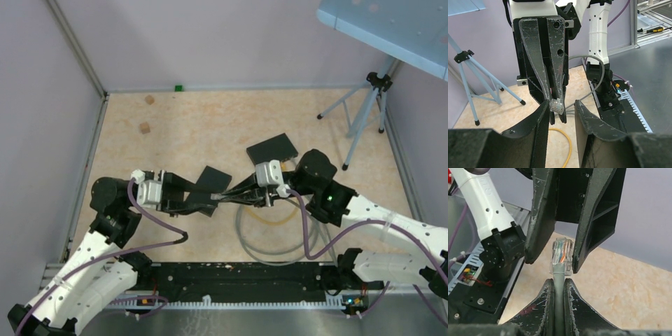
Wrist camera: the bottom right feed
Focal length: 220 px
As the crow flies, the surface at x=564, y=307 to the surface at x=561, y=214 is 9.7 cm.
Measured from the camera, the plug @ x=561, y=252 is 13.1 cm away.
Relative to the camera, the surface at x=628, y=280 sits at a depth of 66.4 cm.
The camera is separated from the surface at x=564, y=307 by 11.3 cm.
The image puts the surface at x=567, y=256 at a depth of 13.1 cm.
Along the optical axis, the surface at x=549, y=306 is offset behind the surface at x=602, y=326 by 2.5 cm.
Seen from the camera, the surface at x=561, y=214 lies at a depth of 18.8 cm.
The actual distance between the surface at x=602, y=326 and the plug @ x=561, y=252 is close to 6.4 cm.
